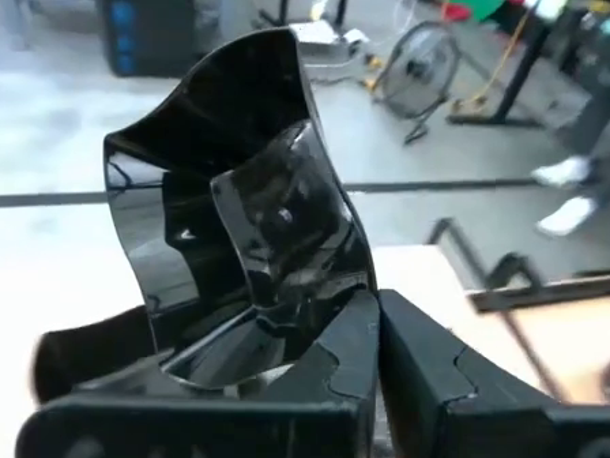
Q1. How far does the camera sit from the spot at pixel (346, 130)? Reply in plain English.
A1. About 2.6 metres from the camera.

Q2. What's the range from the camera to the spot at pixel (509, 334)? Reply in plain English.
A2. Around 0.5 metres.

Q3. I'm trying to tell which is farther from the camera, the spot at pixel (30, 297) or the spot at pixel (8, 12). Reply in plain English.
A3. The spot at pixel (8, 12) is more distant.

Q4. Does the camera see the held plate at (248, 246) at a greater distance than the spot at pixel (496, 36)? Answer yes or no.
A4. No

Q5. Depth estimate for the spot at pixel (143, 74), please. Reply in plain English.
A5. Somewhere near 2.6 metres.

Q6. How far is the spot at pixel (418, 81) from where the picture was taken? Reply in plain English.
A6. It's roughly 2.7 metres from the lens.

